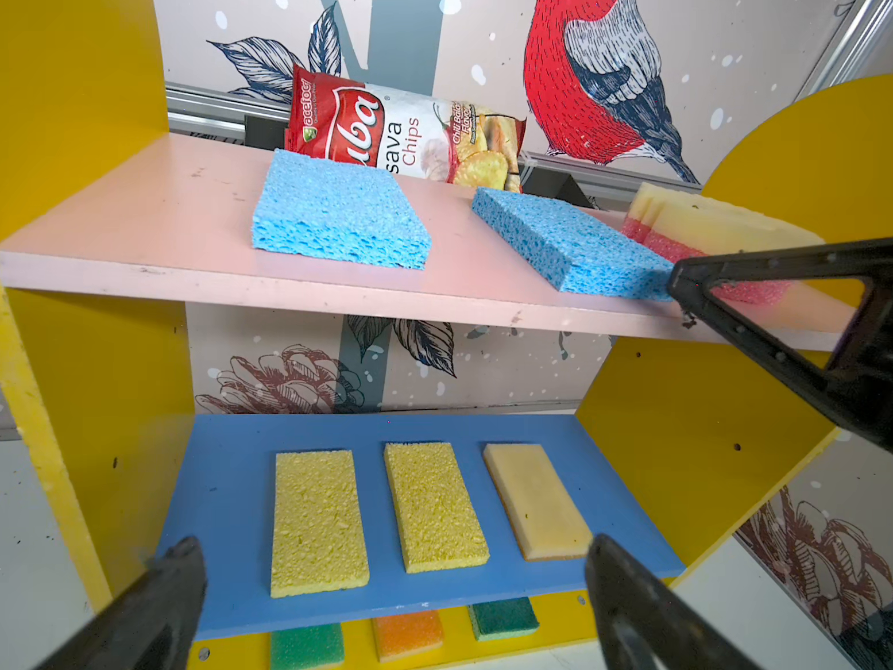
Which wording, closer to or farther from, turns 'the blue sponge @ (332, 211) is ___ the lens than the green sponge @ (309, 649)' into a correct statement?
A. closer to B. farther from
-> A. closer to
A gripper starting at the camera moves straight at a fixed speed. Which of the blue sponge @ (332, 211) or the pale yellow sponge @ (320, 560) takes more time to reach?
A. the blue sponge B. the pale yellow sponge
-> B. the pale yellow sponge
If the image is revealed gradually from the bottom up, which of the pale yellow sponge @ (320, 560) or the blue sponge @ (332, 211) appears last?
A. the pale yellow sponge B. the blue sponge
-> B. the blue sponge
